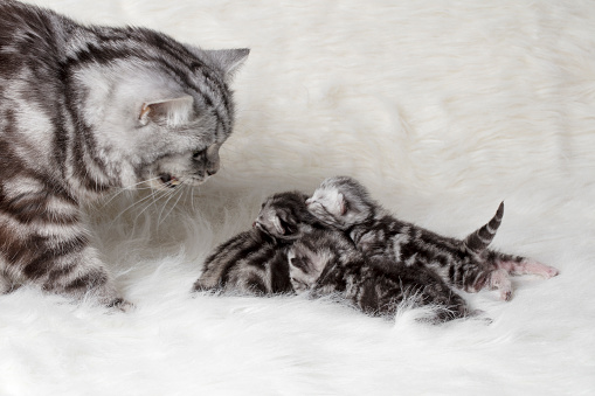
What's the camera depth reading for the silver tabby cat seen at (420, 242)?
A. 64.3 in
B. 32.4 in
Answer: B
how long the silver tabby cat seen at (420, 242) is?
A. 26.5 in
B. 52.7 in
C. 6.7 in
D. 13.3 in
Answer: C
